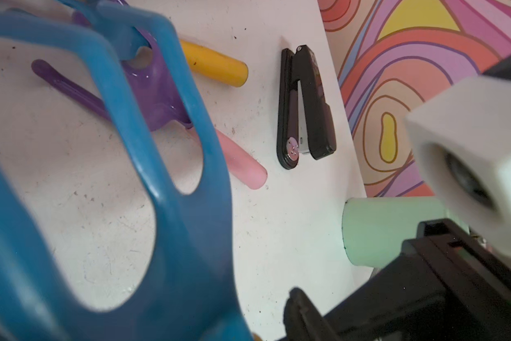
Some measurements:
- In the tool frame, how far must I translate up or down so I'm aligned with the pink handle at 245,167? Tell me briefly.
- Move the gripper 0.050 meters down.
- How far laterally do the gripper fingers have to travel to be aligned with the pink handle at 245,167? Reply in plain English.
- 0.022 meters right to line up with the pink handle at 245,167.
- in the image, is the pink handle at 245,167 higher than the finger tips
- Yes.
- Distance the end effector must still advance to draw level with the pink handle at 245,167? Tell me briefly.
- Approx. 0.170 meters.
